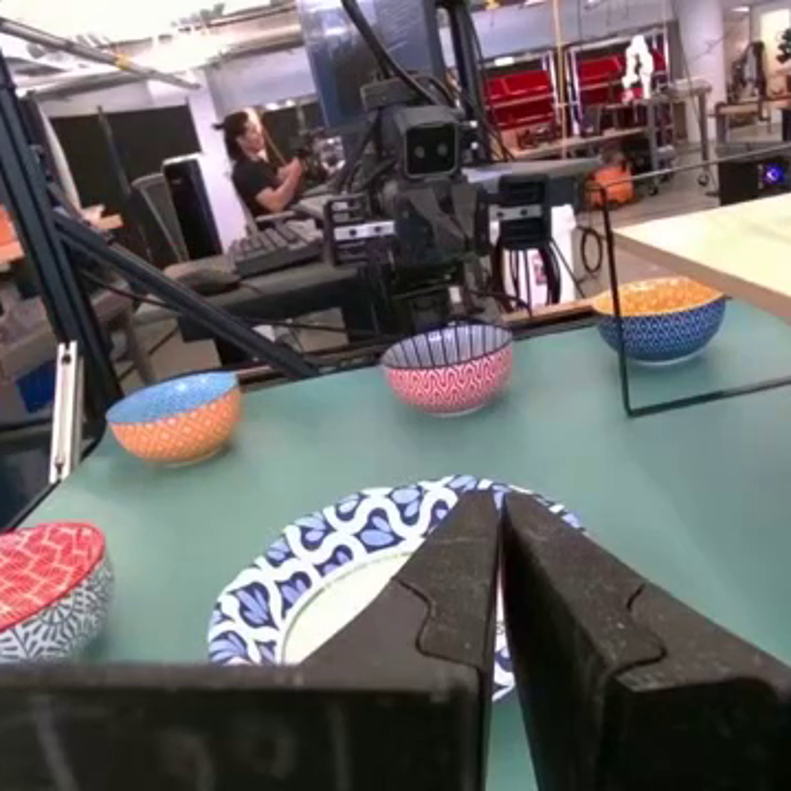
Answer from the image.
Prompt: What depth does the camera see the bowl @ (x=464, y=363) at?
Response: Roughly 24 inches

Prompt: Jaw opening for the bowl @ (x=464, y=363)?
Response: Roughly 4 inches

